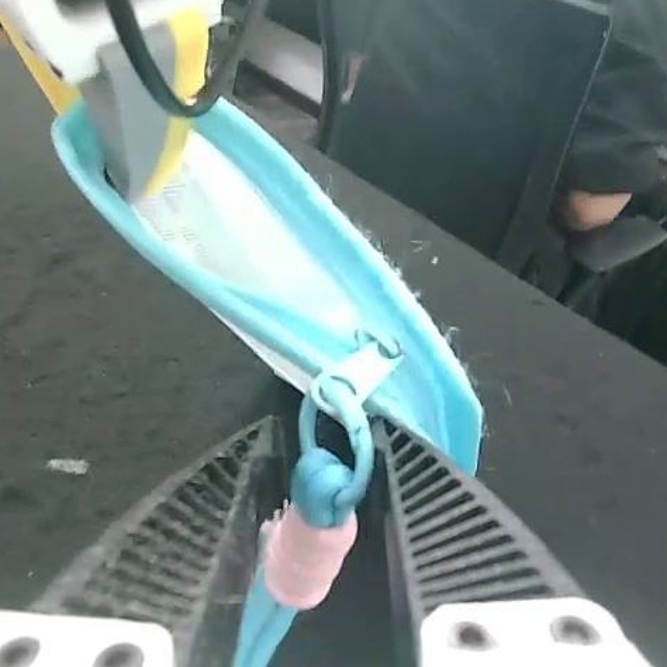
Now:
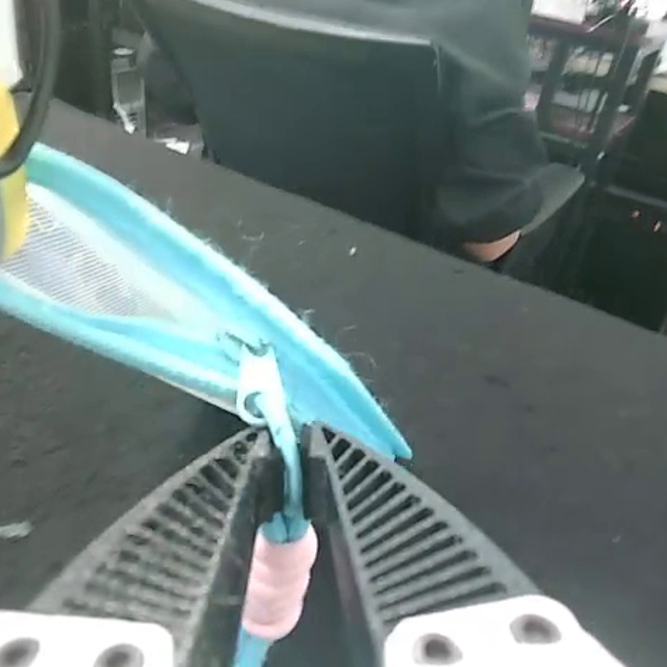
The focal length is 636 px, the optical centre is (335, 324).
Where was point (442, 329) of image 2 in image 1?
[515, 359]
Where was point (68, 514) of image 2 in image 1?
[125, 462]
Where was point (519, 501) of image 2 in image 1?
[572, 552]
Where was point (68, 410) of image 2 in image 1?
[139, 359]
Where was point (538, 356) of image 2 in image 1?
[609, 408]
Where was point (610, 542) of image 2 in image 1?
[659, 615]
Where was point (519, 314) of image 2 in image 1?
[596, 361]
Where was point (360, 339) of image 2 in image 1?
hidden
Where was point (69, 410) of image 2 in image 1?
[141, 359]
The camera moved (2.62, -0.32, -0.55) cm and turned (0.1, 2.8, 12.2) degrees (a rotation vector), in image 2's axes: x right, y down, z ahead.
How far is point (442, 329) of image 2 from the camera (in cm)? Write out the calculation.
Same point in image 1: (515, 359)
Lens distortion: small
Without the rotation = (515, 359) rotated by (-0.1, -2.8, -12.2) degrees = (485, 325)
Shift in x = 485 - 442 = 43 px
Pixels from centre = 485 - 335 = 150 px
Depth = (focal length × move right - pixels from centre × move ahead) / shift = (636 × 2.62 - 150 × (-0.55)) / 43 = (1666.32 - (-82.5)) / 43 = 1748.82 / 43 = 40.7 cm
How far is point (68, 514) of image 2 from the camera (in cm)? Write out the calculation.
Same point in image 1: (125, 462)
Lens distortion: small
Without the rotation = (125, 462) rotated by (-0.1, -2.8, -12.2) degrees = (125, 511)
Shift in x = 125 - 68 = 57 px
Pixels from centre = 125 - 335 = -210 px
Depth = (focal length × move right - pixels from centre × move ahead) / shift = (636 × 2.62 - (-210) × (-0.55)) / 57 = (1666.32 - 115.5) / 57 = 1550.82 / 57 = 27.2 cm
